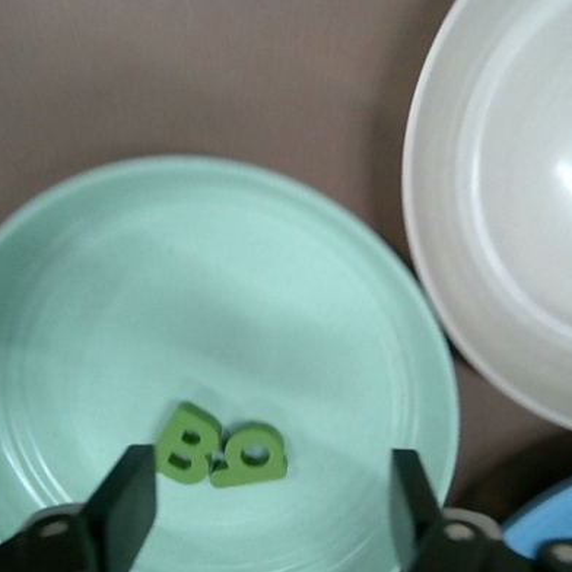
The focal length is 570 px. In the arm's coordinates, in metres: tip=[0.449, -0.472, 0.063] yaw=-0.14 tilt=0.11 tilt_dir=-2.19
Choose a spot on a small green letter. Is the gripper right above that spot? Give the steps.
Small green letter: pixel (256, 458)
Spot straight below the gripper: (290, 401)
Gap right in the image: about -0.014 m
Gap up in the image: about -0.023 m
Image right, in the arm's axes = (cos(yaw), sin(yaw)) = (cos(-0.14), sin(-0.14)) = (0.990, -0.140)
Image up, in the arm's axes = (-sin(yaw), cos(yaw)) = (0.140, 0.990)
Move = gap right * image right + gap up * image up = -0.014 * (0.990, -0.140) + (-0.023) * (0.140, 0.990) = (-0.017, -0.021) m
Target = tip + move = (0.449, -0.472) + (-0.017, -0.021) = (0.432, -0.493) m
Distance to move = sqrt((-0.017)^2 + (-0.021)^2) = 0.027 m
Lined up (within 0.02 m)? 0.027 >= 0.02, so no
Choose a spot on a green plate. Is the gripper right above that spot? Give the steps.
Green plate: pixel (162, 282)
Spot straight below the gripper: (290, 401)
Gap right in the image: about -0.047 m
Gap up in the image: about 0.050 m
Image right, in the arm's axes = (cos(yaw), sin(yaw)) = (cos(-0.14), sin(-0.14)) = (0.990, -0.140)
Image up, in the arm's axes = (-sin(yaw), cos(yaw)) = (0.140, 0.990)
Move = gap right * image right + gap up * image up = -0.047 * (0.990, -0.140) + 0.050 * (0.140, 0.990) = (-0.040, 0.056) m
Target = tip + move = (0.449, -0.472) + (-0.040, 0.056) = (0.409, -0.416) m
Distance to move = sqrt((-0.040)^2 + 0.056^2) = 0.069 m
Lined up (within 0.02 m)? 0.069 >= 0.02, so no
